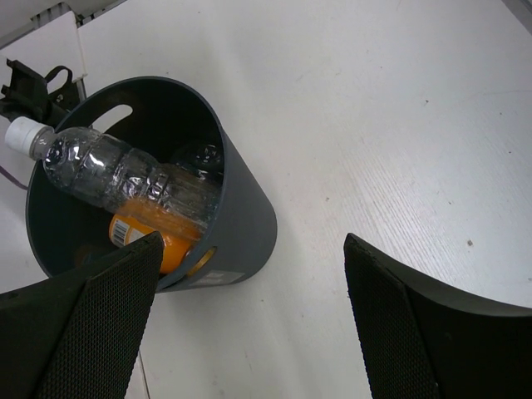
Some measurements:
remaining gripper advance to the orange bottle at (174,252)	89 mm
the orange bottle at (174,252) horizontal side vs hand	left
